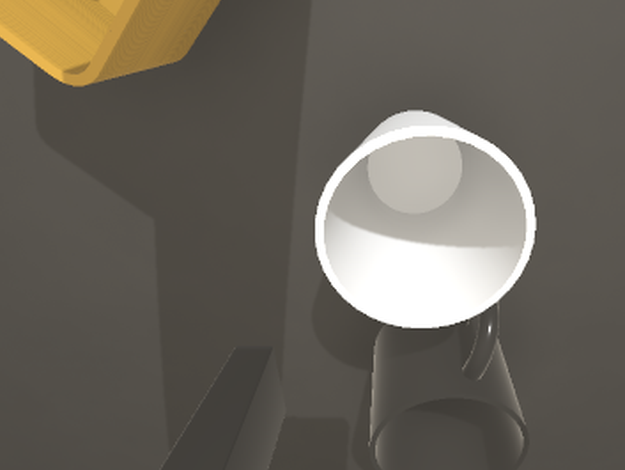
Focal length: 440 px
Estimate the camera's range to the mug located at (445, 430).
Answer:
261 millimetres
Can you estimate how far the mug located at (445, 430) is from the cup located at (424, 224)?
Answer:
139 millimetres
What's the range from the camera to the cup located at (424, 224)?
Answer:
224 millimetres
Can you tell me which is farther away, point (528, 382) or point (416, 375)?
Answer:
point (528, 382)
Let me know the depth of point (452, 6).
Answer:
198 millimetres
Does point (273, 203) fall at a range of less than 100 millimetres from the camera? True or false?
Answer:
false
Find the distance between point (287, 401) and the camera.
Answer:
315 millimetres
